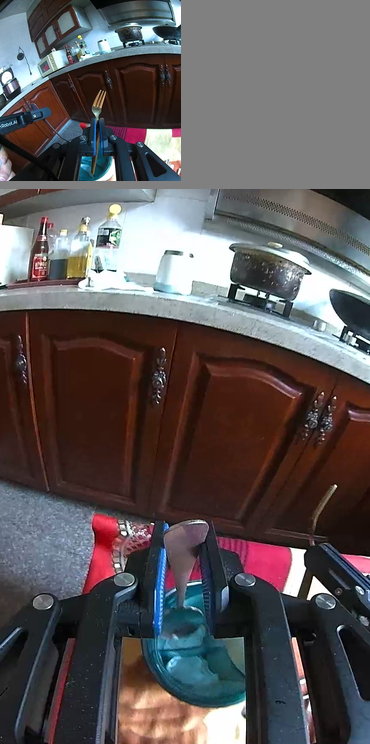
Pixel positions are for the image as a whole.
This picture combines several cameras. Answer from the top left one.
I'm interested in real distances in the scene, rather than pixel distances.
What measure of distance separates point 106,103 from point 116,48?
692 millimetres

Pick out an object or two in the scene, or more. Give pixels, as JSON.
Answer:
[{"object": "gold fork", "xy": [98, 103]}, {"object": "teal cup", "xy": [103, 165]}]

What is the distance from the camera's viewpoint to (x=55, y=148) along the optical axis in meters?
0.062

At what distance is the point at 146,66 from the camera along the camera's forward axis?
1.472 feet

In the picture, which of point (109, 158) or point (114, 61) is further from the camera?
point (114, 61)

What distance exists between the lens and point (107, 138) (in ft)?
0.253

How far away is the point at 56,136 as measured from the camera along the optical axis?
1041 mm

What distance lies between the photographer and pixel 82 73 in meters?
0.738

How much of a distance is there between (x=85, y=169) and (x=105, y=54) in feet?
1.985

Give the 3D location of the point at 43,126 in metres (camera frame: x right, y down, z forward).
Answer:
(-0.603, 0.435, 0.914)

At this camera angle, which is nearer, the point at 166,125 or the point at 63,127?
the point at 166,125

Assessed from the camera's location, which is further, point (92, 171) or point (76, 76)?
point (76, 76)

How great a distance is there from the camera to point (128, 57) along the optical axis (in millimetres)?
482

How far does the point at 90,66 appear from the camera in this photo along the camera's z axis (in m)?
0.658

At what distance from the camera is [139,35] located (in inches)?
20.06

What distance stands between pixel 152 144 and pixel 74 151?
10.19 inches

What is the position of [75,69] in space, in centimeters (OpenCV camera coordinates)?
(-13.9, -19.4, 75.2)

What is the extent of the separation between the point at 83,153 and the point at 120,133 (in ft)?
0.773
